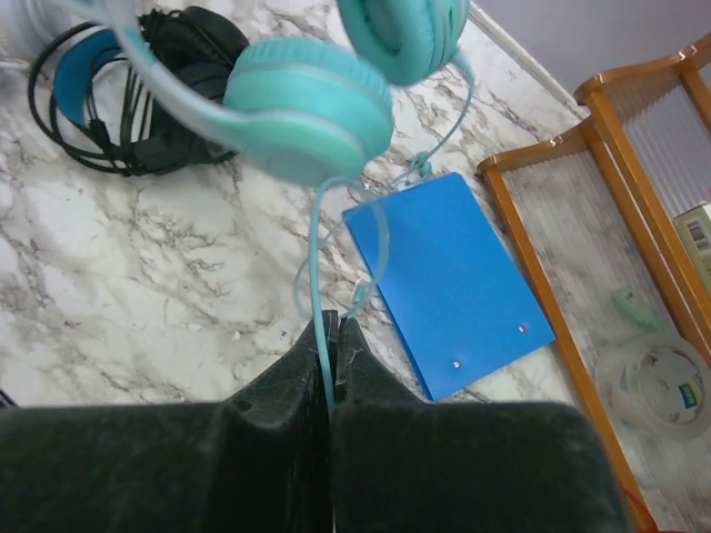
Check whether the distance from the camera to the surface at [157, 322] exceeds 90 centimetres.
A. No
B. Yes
A
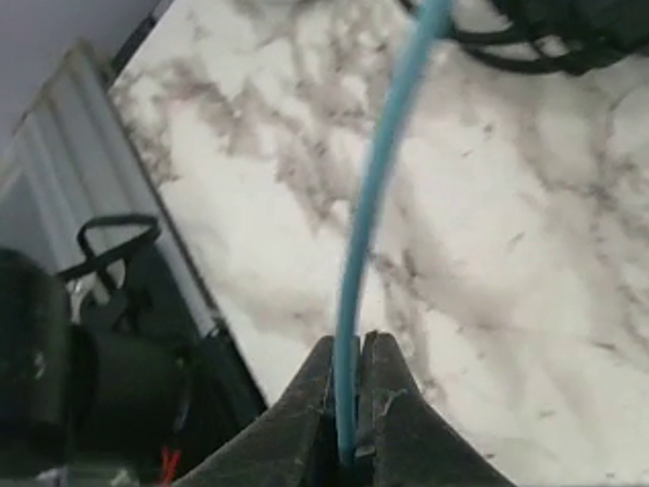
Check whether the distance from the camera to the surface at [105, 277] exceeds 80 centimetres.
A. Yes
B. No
B
